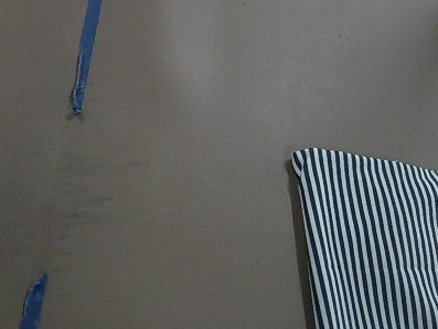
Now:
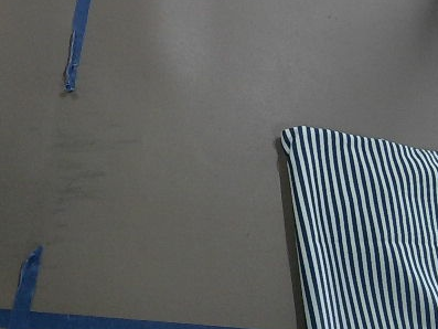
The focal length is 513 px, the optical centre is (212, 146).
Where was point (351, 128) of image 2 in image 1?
[364, 150]
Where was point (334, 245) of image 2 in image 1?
[348, 273]
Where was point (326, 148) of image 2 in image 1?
[338, 170]
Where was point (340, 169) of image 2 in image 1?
[353, 192]
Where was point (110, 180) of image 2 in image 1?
[118, 205]
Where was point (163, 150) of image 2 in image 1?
[172, 174]
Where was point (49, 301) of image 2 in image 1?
out of view
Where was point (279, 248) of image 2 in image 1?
[291, 275]
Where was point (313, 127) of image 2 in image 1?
[325, 149]
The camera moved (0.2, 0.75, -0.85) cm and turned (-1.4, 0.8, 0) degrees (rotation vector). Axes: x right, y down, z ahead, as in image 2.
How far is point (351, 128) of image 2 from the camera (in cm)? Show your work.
Match in image 1: (364, 150)
Lens distortion: small
With the camera's turn undone = (364, 150) rotated by (1.4, -0.8, 0) degrees = (356, 137)
Parallax in y = 137 − 128 = 9 px, too small to triangulate
Depth by eye ≈ 41.6 cm
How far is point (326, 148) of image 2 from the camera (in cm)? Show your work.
Match in image 1: (338, 170)
Lens distortion: small
With the camera's turn undone = (338, 170) rotated by (1.4, -0.8, 0) degrees = (330, 157)
Parallax in y = 157 − 148 = 9 px, too small to triangulate
Depth by eye ≈ 39.2 cm
